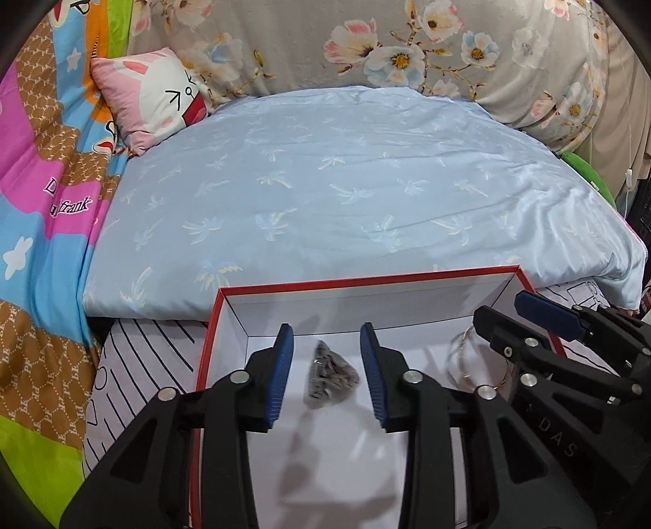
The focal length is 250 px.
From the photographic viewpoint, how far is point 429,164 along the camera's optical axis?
0.34m

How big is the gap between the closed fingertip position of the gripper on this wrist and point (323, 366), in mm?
54

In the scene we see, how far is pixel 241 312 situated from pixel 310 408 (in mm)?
85

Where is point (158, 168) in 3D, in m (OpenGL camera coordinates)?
(-0.320, 0.184, -0.375)

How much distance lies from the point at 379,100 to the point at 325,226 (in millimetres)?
652

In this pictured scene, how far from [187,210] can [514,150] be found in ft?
2.49

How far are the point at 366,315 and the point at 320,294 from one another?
0.04 m

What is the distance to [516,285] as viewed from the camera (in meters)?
0.16

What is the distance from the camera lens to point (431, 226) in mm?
238

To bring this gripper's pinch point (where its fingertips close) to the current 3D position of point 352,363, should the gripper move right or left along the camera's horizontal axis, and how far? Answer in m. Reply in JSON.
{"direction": "right", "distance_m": 0.021}

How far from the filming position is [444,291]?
17.0 centimetres

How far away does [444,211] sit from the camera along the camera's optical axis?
0.838ft

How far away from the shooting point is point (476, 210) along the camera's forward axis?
0.26m

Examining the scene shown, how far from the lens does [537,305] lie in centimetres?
11.5

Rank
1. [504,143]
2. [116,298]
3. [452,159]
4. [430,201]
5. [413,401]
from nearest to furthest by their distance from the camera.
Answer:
[413,401] → [116,298] → [430,201] → [452,159] → [504,143]

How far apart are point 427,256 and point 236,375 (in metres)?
0.19

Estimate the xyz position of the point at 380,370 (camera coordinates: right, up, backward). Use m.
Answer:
(0.020, -0.038, -0.083)

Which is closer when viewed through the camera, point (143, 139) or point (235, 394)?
point (235, 394)

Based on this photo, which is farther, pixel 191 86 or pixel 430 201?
pixel 191 86

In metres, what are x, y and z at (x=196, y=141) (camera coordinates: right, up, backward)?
(-0.286, 0.272, -0.455)

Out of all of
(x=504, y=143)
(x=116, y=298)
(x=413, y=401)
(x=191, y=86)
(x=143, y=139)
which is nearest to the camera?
(x=413, y=401)

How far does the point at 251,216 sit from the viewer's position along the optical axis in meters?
0.25

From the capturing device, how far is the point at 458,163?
35.6 cm

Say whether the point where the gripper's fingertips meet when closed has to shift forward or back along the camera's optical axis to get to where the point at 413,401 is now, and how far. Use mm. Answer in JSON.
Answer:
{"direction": "back", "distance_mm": 63}

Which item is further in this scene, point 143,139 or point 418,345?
point 143,139

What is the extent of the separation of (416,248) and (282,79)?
0.80 meters

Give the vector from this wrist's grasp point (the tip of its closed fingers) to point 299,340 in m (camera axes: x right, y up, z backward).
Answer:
(-0.021, -0.027, -0.065)
